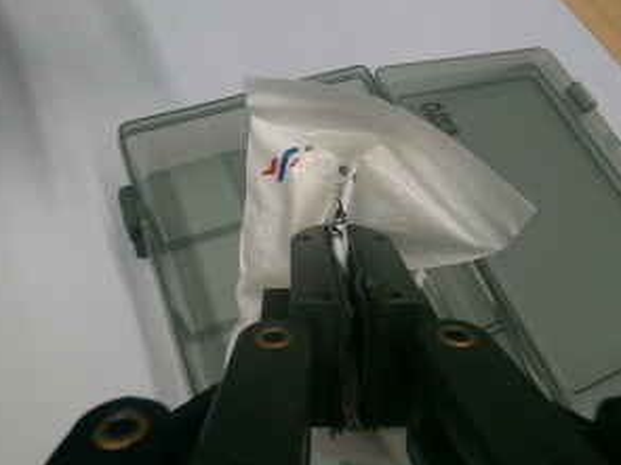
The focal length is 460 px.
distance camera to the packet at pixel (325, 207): 4.4 inches
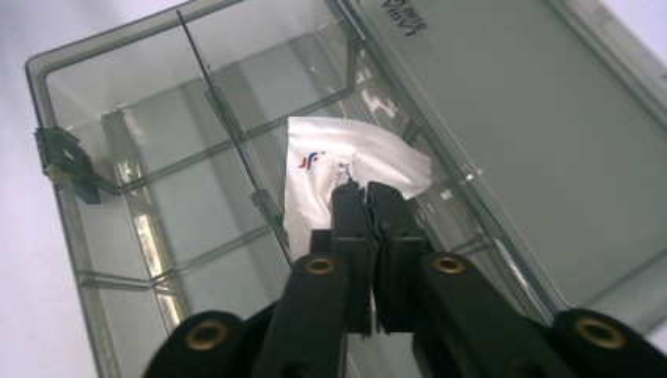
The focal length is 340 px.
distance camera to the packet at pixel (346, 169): 5.6 inches
